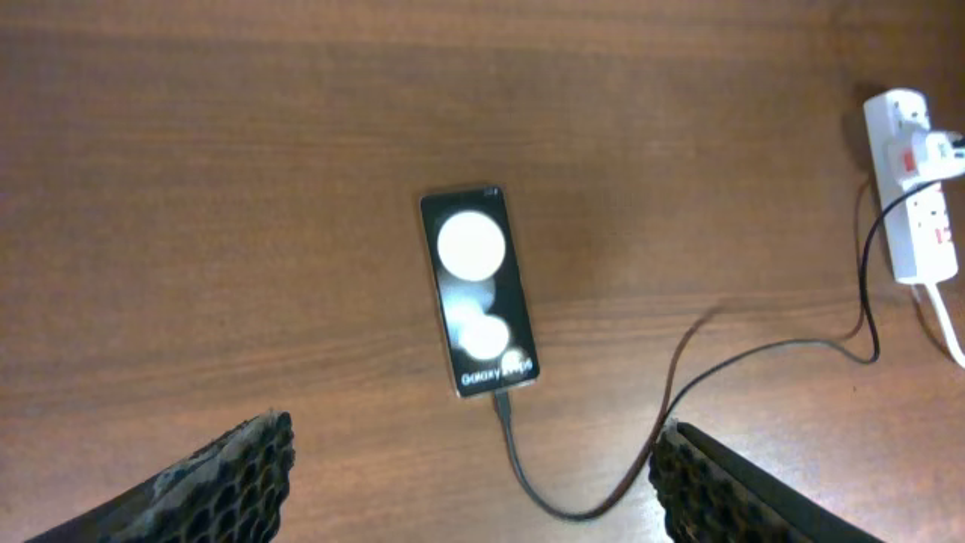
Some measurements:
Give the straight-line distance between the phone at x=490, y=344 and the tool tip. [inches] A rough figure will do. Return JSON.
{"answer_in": 12}
